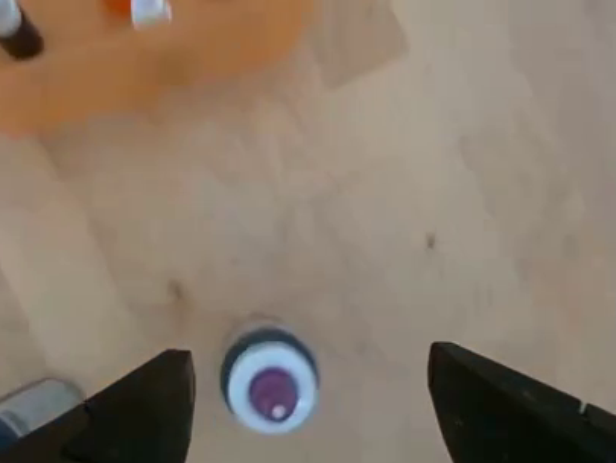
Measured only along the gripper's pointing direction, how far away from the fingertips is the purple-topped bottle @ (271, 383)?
30 mm.
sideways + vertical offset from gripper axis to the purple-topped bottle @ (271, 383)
Left 9 mm, down 25 mm.
